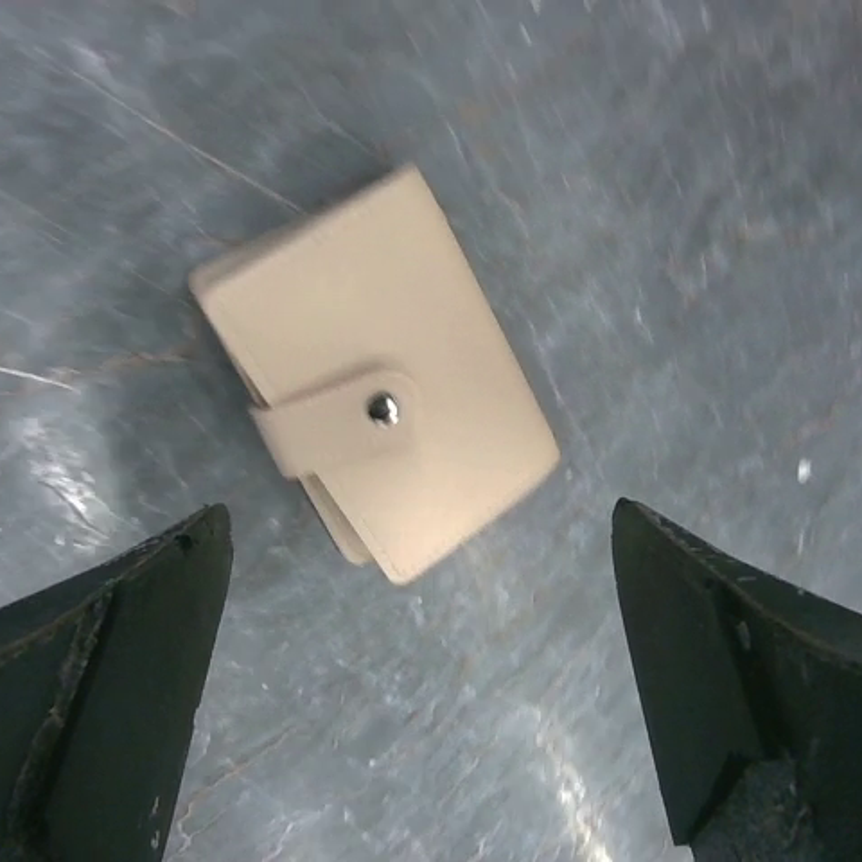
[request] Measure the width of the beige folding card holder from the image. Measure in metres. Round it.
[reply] 0.08 m
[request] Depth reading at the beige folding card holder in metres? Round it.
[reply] 0.20 m
